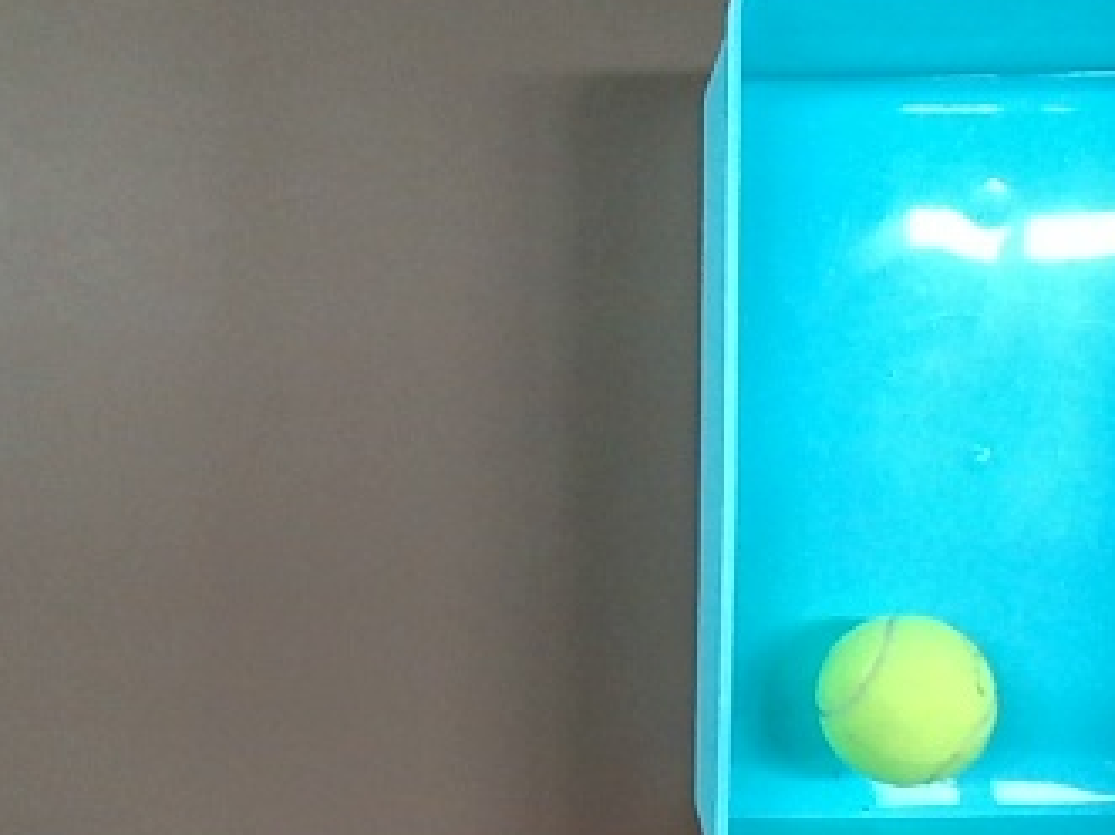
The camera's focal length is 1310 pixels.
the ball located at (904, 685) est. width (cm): 6
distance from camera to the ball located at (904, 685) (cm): 48
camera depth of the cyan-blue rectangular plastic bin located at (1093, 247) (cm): 51
